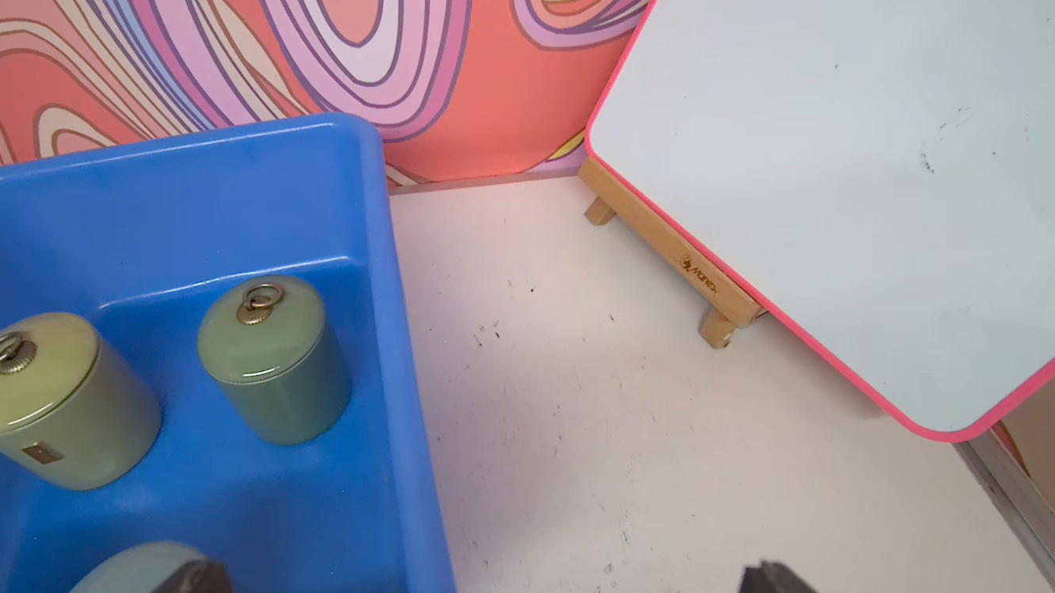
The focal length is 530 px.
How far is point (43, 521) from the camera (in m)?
0.35
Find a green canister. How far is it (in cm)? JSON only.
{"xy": [269, 351], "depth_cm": 32.5}
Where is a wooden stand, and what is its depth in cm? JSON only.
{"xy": [736, 308], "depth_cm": 38.7}
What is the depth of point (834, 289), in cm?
35.5
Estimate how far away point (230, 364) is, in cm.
32.1
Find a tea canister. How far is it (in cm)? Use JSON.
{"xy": [54, 400], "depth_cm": 31.3}
